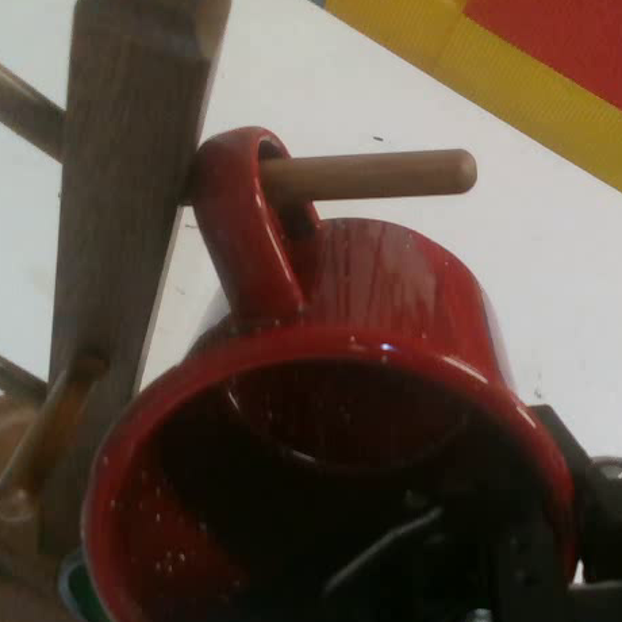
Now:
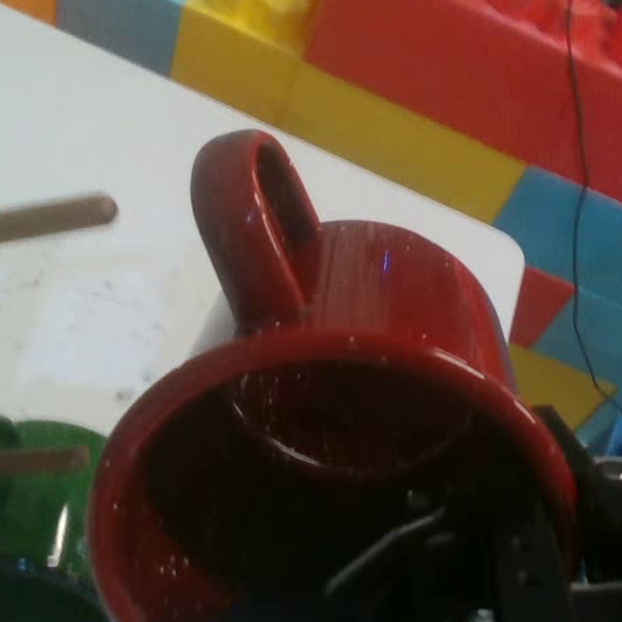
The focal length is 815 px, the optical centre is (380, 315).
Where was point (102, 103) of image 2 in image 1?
[269, 38]
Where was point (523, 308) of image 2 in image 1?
out of view
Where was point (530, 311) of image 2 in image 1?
out of view
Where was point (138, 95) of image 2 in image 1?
[306, 33]
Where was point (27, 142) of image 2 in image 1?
hidden
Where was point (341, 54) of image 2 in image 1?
[506, 13]
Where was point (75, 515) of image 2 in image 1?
hidden
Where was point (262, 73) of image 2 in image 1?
[416, 26]
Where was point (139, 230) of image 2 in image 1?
hidden
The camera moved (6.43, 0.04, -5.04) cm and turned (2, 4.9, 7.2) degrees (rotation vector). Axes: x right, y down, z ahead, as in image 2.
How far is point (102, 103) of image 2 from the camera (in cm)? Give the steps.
Same point in image 1: (269, 38)
Lens distortion: small
Corrected for the turn = (269, 38) rotated by (-2, -4.9, -7.2) degrees = (166, 85)
Parallax in x = 166 − 102 = 64 px
Pixels from centre = 166 − 380 = -214 px
Depth = (focal length × move right − pixels from centre × move ahead) ÷ parallax = (815 × 6.43 − (-214) × (-5.04)) ÷ 64 = (5240.45 − 1078.56) ÷ 64 = 4161.89 ÷ 64 = 65.0 cm
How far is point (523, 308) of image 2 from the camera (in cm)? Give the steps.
Same point in image 1: out of view, so can't triangulate
Depth by eye ≈ 118.7 cm
